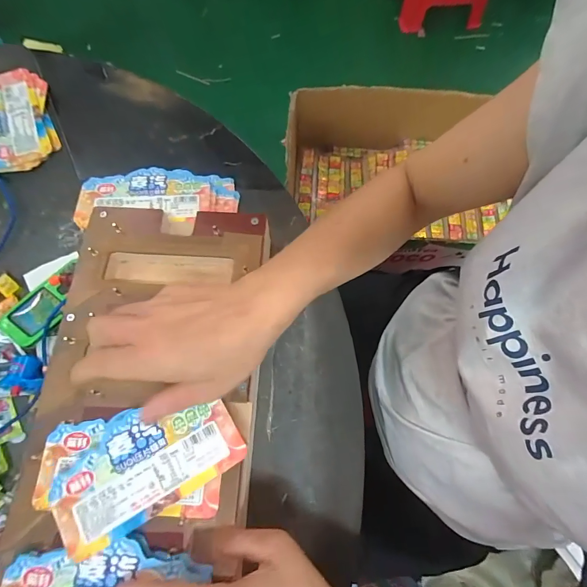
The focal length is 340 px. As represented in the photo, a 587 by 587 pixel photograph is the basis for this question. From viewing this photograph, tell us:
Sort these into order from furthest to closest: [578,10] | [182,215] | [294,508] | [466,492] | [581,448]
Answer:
1. [182,215]
2. [466,492]
3. [294,508]
4. [578,10]
5. [581,448]

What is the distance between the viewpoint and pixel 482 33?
5.647 feet

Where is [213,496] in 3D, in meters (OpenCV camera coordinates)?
(-0.064, 0.162, 0.266)

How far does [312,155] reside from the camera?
2.785ft

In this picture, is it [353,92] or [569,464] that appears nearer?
[569,464]

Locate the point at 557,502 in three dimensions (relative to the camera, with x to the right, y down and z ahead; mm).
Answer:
(160, 127, 198)

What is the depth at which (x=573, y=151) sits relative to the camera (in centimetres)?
21.1

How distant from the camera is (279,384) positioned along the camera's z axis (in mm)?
353

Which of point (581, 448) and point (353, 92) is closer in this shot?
point (581, 448)

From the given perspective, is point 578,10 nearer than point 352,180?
Yes

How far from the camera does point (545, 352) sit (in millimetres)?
225

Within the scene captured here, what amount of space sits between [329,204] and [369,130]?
0.22 m

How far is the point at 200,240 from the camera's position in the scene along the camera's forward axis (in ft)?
1.15

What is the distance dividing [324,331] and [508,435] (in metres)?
0.19

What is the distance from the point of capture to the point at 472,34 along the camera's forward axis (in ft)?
5.62

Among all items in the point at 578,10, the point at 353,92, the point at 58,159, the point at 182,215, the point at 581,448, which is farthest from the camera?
the point at 353,92

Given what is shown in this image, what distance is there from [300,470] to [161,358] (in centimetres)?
18.7

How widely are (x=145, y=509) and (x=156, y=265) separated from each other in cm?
22.7

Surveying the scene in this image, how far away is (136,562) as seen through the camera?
24.4 centimetres

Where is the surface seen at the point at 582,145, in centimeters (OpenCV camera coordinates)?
(16.9, -8.6, 20.5)

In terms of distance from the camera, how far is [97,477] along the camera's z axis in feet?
0.87

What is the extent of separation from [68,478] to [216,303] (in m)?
0.18

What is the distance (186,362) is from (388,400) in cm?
27.3
